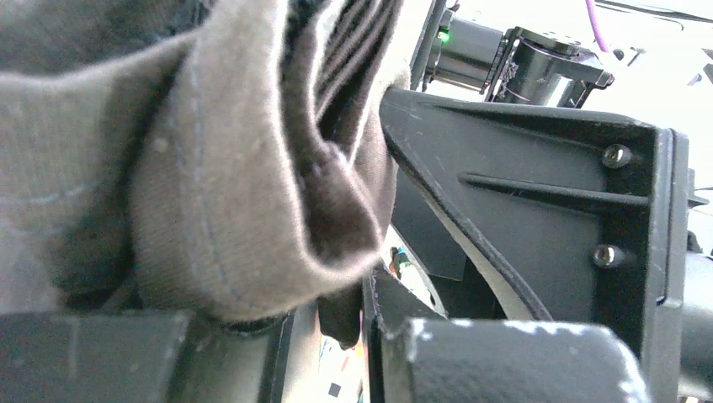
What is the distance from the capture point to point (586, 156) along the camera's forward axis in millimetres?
112

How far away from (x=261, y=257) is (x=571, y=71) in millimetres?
329

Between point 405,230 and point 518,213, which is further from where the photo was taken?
point 405,230

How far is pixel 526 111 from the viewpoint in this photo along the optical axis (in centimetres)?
10.8

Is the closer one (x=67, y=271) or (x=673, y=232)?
(x=67, y=271)

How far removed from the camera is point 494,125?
11.2cm

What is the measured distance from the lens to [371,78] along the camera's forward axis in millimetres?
90

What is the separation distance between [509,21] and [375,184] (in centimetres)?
52.4

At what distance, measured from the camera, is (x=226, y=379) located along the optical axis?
3.8 centimetres

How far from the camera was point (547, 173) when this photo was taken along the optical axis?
0.362 feet

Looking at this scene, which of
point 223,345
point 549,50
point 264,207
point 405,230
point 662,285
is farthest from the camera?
point 549,50

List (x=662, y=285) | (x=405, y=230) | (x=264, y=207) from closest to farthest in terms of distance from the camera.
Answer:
(x=264, y=207) → (x=662, y=285) → (x=405, y=230)

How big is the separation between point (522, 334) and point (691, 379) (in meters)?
0.140

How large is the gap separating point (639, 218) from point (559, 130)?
32mm

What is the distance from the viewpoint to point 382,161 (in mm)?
111

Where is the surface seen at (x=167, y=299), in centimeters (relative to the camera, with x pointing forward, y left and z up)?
(6.6, 3.5, -1.8)

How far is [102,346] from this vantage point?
3.1 centimetres

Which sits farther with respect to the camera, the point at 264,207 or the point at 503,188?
the point at 503,188

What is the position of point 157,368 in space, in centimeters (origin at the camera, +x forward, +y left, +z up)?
(3.0, 1.7, -1.4)

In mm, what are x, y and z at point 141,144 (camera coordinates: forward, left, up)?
(60, 36, 9)

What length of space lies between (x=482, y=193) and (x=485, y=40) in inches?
11.09

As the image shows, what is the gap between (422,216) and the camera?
165 millimetres

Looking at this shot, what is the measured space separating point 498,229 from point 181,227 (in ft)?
0.279
